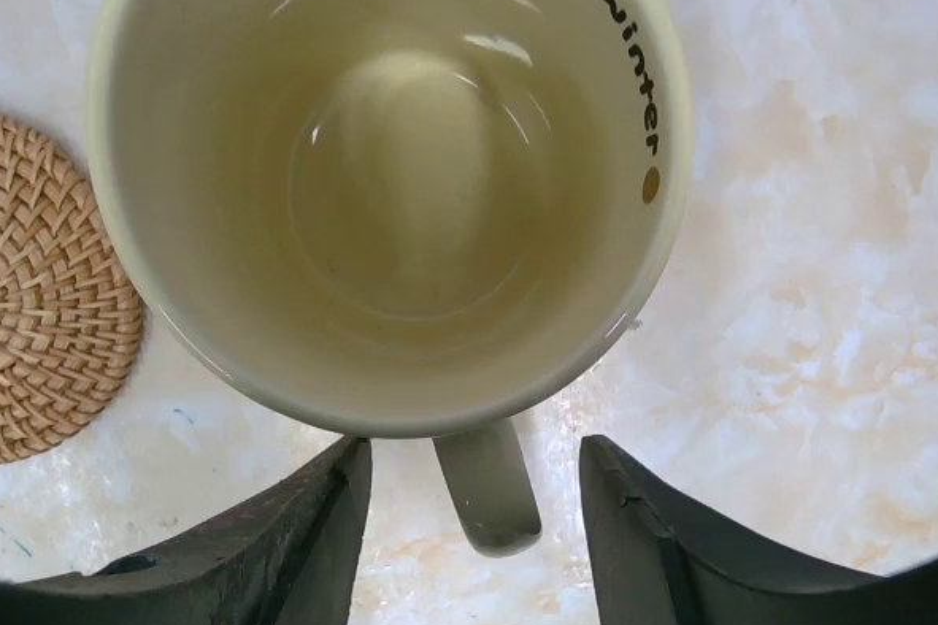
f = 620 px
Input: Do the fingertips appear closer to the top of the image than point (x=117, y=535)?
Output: yes
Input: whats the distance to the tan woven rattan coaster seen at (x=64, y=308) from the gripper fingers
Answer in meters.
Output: 0.123 m
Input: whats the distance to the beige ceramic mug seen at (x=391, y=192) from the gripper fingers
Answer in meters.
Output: 0.072 m
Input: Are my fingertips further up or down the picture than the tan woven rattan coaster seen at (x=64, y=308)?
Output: down
